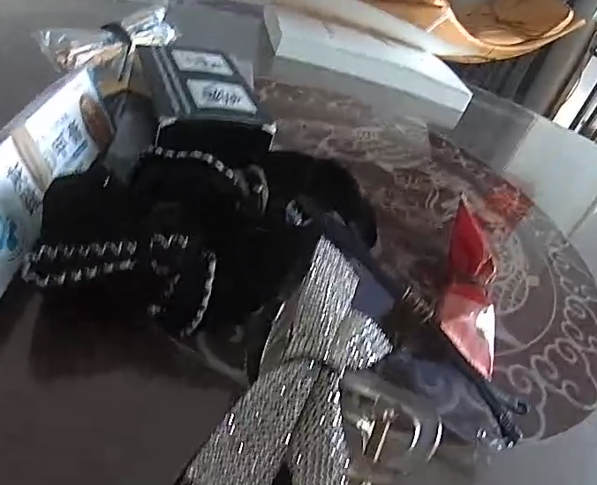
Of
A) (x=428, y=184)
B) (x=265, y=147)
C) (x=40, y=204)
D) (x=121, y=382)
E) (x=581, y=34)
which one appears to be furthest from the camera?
(x=581, y=34)

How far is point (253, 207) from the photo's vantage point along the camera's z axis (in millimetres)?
224

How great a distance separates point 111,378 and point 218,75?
0.185 m

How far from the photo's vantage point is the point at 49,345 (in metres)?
0.179

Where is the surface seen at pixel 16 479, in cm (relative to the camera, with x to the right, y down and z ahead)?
(-8.6, 6.7, 13.7)

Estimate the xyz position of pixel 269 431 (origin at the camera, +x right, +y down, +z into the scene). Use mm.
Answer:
(-7, 49, 136)

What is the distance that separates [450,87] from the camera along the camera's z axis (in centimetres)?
54.4

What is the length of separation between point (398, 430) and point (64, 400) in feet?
0.360

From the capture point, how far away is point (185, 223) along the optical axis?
0.192 metres

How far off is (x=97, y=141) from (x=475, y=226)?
20.0 cm

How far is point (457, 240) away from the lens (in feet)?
0.938

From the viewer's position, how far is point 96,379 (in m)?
0.175

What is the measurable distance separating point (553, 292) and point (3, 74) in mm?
403

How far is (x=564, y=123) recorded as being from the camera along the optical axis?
2.389 m

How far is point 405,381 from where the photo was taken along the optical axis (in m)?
0.221

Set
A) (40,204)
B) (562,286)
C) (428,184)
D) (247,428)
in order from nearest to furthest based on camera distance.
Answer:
1. (247,428)
2. (40,204)
3. (562,286)
4. (428,184)

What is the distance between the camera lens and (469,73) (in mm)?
2459

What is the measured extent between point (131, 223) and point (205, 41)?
349mm

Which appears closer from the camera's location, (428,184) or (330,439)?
(330,439)

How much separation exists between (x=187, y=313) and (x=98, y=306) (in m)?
0.040

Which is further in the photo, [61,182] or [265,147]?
[265,147]

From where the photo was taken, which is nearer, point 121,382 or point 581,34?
point 121,382

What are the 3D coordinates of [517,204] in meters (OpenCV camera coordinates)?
(0.177, -0.039, 0.420)
